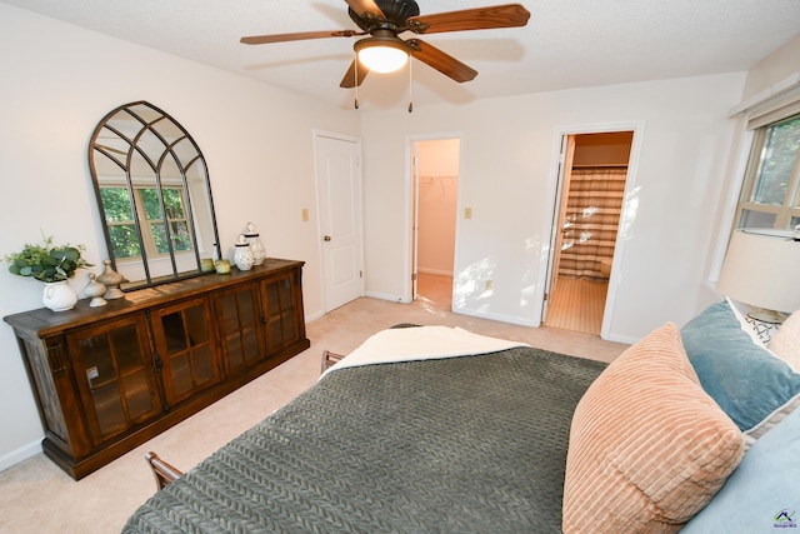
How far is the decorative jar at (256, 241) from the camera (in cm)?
281.2
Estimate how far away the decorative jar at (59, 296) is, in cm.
173.9
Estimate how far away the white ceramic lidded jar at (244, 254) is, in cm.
263.9
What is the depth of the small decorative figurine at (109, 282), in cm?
194.3
